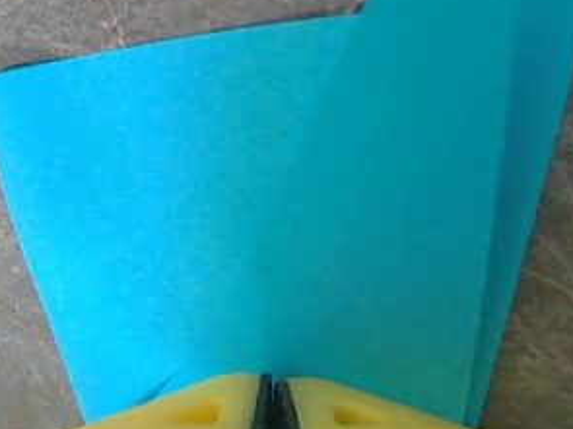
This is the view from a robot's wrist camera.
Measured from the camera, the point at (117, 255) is 0.101 meters away.
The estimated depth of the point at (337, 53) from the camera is 0.069 meters.
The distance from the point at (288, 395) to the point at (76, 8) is 0.051 meters.
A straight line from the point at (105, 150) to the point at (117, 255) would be 0.015 meters long.
